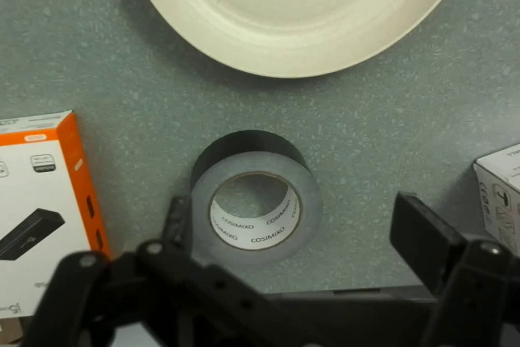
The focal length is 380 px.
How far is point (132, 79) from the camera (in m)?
0.334
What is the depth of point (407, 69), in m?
0.327
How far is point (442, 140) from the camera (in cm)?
35.3
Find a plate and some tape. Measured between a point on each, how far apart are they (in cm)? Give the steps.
Plate: at (285, 25), depth ≈ 30.8 cm
Tape: at (262, 239), depth ≈ 36.0 cm
Offset across the image ≈ 18.4 cm
Depth offset = 36.0 - 30.8 = 5.2 cm
Total distance = sqrt(offset across the image^2 + depth offset^2) = sqrt(18.4^2 + 5.2^2) = 19.1 cm
